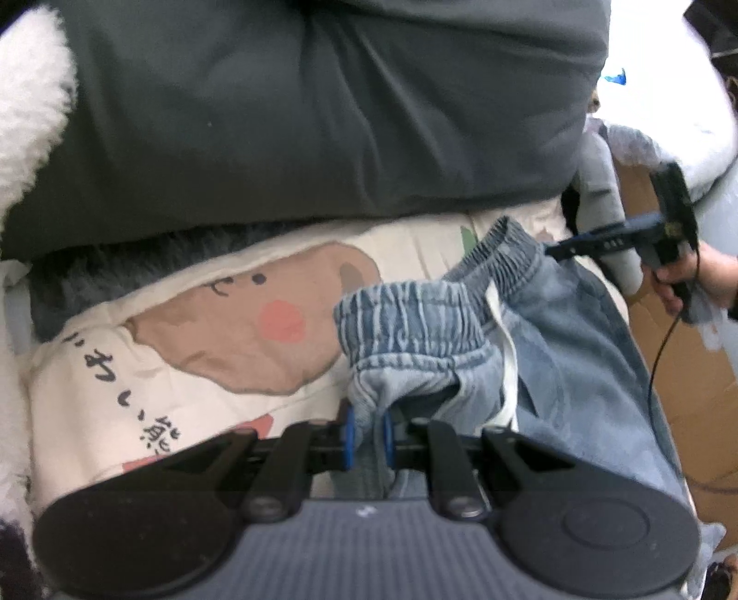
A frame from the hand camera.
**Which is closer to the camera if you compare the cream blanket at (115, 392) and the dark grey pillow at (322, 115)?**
The cream blanket.

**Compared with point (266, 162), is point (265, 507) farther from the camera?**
No.

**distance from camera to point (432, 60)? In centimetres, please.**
About 21 centimetres.

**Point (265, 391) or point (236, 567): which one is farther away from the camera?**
Point (265, 391).

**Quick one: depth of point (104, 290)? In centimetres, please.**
About 19 centimetres.

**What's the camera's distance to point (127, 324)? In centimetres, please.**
About 19 centimetres.

